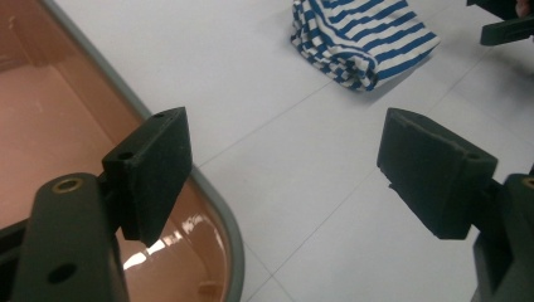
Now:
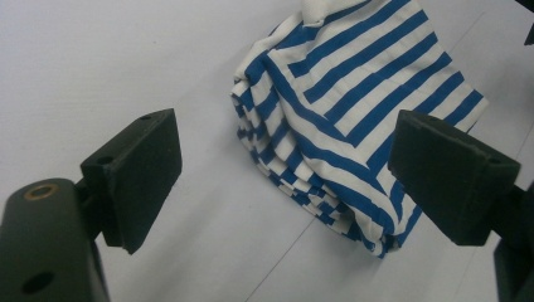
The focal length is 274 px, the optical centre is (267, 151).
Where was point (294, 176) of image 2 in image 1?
[321, 56]
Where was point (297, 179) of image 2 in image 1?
[324, 57]
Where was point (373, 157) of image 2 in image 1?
[365, 45]
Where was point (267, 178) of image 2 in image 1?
[306, 59]
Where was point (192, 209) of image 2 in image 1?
[267, 66]
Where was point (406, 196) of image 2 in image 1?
[383, 62]
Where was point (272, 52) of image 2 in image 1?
out of view
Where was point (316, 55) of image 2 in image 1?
[335, 4]
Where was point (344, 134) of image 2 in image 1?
[350, 37]
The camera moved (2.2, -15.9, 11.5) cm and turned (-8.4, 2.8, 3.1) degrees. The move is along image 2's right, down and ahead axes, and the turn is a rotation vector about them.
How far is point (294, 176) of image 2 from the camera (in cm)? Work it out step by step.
In image 1: (321, 56)
Lens distortion: small
With the camera's turn undone = (321, 56) rotated by (8.4, -2.8, -3.1) degrees = (304, 7)
Shift in y = 7 − 176 = -169 px
Pixels from centre = 7 − 151 = -144 px
Depth = (focal length × move down − pixels from centre × move ahead) / shift = (274 × (-15.9) − (-144) × 11.5) / (-169) = (-4356.6 − (-1656)) / (-169) = -2700.6 / (-169) = 16.0 cm
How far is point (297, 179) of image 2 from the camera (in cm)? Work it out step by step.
In image 1: (324, 57)
Lens distortion: small
With the camera's turn undone = (324, 57) rotated by (8.4, -2.8, -3.1) degrees = (307, 8)
Shift in y = 8 − 179 = -171 px
Pixels from centre = 8 − 151 = -143 px
Depth = (focal length × move down − pixels from centre × move ahead) / shift = (274 × (-15.9) − (-143) × 11.5) / (-171) = (-4356.6 − (-1644.5)) / (-171) = -2712.1 / (-171) = 15.9 cm
